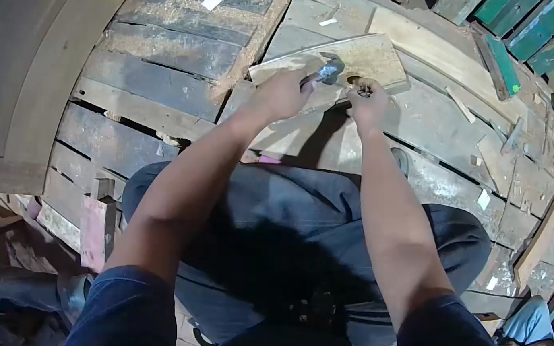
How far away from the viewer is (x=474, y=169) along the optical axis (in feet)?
1.787

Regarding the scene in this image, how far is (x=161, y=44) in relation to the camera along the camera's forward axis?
22.30 inches

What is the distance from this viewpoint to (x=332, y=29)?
0.553 metres

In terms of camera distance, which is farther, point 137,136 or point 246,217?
point 137,136

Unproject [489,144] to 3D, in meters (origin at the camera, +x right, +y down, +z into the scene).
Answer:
(0.624, -0.093, 0.533)

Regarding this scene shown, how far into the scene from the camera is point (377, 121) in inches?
16.28

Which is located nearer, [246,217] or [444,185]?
[246,217]

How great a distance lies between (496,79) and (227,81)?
0.787 m

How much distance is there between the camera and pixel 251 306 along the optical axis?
363mm

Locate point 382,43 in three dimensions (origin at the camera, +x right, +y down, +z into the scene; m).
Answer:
(0.241, -0.313, 0.493)

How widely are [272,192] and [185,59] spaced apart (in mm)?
435

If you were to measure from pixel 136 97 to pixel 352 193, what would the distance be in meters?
0.587

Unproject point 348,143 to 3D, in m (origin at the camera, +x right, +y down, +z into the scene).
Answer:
(0.166, -0.069, 0.556)

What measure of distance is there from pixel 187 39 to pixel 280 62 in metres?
0.286

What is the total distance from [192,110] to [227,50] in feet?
0.569

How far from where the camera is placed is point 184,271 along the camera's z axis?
353 mm

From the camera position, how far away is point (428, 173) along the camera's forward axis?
0.552m

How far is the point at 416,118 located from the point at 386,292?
0.473 m

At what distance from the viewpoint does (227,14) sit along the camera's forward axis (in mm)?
564

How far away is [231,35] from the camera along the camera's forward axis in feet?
1.838
